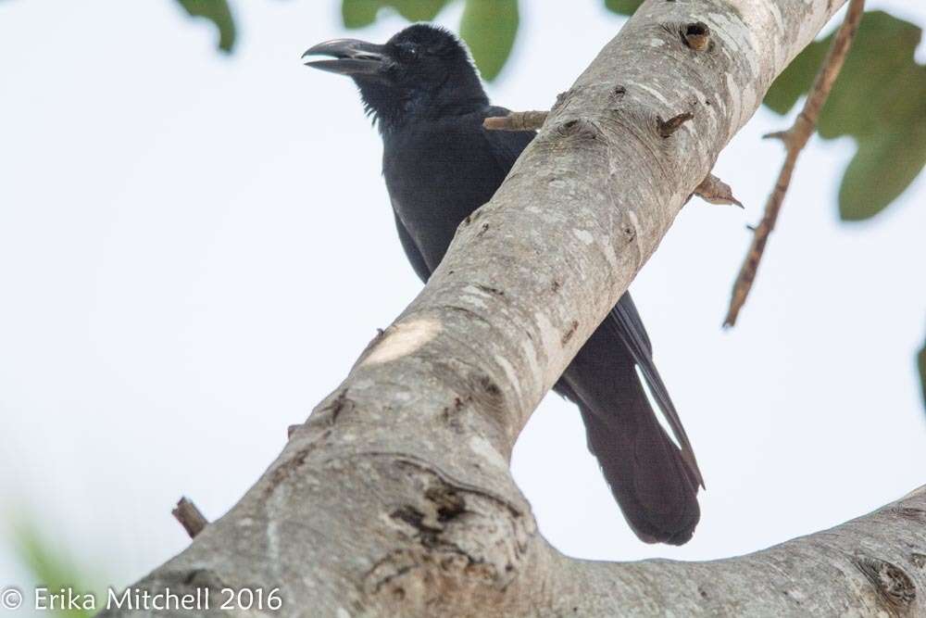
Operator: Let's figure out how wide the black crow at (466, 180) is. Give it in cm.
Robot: 12.9
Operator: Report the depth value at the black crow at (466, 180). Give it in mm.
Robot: 1180
